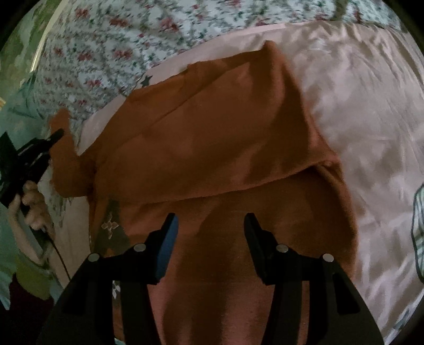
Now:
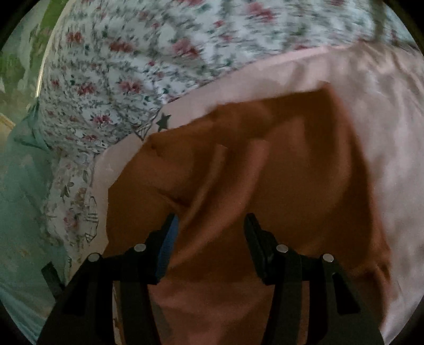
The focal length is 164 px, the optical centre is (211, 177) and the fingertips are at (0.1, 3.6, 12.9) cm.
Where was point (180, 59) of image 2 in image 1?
[163, 33]
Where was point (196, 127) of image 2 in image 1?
[170, 80]
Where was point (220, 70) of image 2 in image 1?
[194, 41]
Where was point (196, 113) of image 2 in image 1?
[172, 73]
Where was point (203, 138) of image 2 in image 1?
[175, 87]
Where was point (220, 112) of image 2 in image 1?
[190, 69]
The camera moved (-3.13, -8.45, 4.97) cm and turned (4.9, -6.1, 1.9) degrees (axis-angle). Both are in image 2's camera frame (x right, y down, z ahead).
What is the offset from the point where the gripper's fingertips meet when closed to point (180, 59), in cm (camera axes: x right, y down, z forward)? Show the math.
Match in image 1: (163, 33)
Lens distortion: too large to triangulate
Depth ≈ 22.4 cm
Right of the camera ≈ -5.3 cm
Down from the camera ≈ -20.1 cm
Offset = (right, down, depth) − fingertips = (-5.3, -20.1, 22.4) − (0.1, 3.6, 12.9) = (-5.4, -23.7, 9.5) cm
Between the fingers? no
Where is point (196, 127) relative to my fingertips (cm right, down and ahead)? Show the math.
Match in image 1: (170, 80)
Lens distortion: too large to triangulate
Depth ≈ 24.8 cm
Right of the camera ≈ -2.3 cm
Down from the camera ≈ -7.8 cm
Offset = (right, down, depth) − fingertips = (-2.3, -7.8, 24.8) − (0.1, 3.6, 12.9) = (-2.4, -11.4, 11.9) cm
Between the fingers? no
